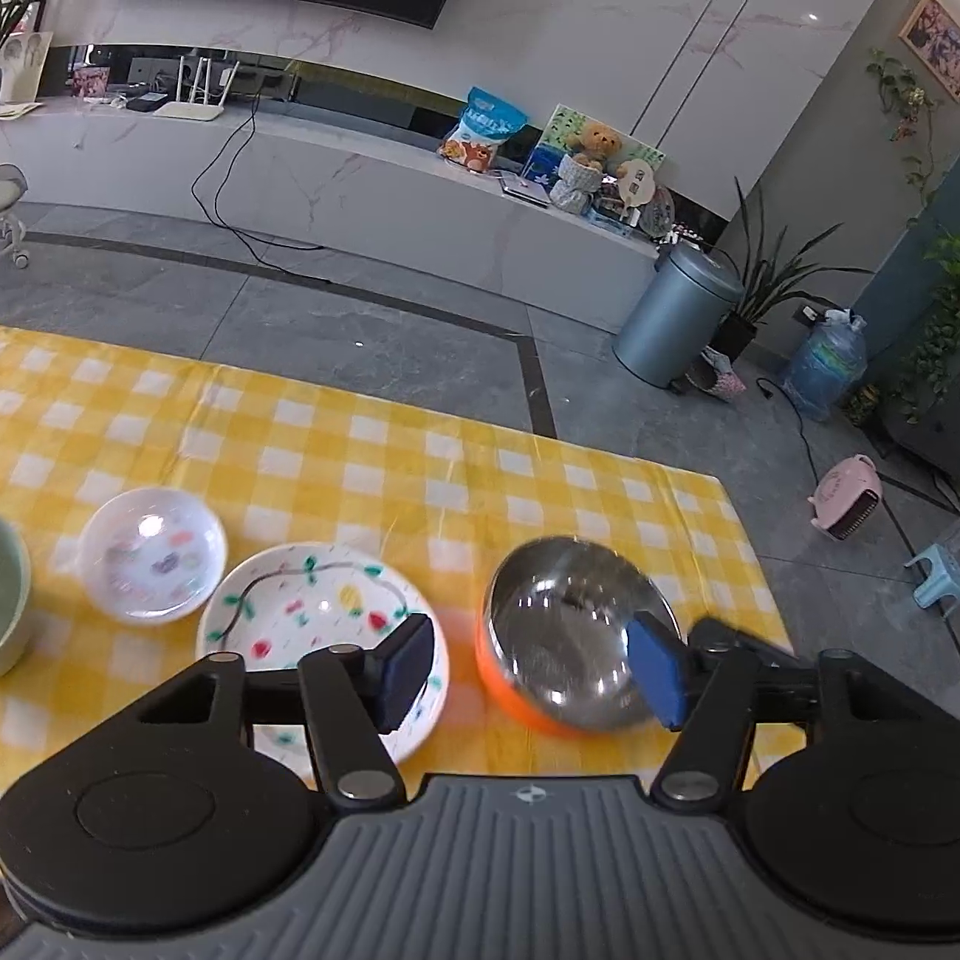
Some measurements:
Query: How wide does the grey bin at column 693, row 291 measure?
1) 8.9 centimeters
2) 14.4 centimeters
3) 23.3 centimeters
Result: 3
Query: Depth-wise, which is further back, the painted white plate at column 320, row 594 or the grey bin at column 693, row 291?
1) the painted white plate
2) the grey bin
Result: 2
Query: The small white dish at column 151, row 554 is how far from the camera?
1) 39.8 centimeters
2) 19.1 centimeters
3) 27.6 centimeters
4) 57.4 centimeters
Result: 3
